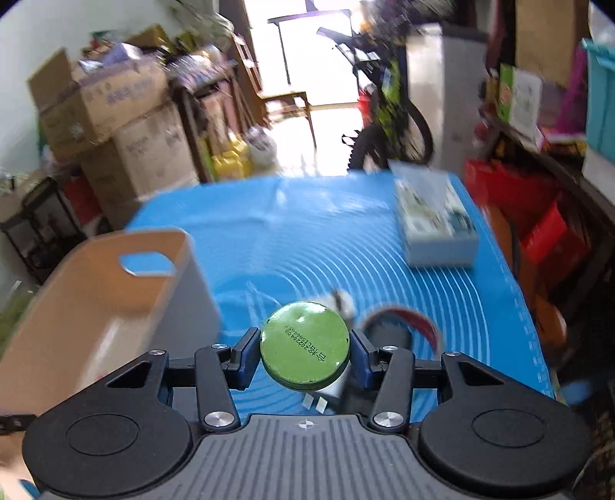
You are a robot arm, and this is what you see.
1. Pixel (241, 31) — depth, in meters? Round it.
approximately 1.58 m
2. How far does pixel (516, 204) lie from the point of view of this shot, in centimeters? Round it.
approximately 78 cm
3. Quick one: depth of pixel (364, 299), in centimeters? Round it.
approximately 32 cm
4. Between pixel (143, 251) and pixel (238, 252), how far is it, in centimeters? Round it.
approximately 15 cm
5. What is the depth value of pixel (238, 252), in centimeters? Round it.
approximately 42 cm
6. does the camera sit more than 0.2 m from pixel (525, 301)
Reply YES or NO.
YES
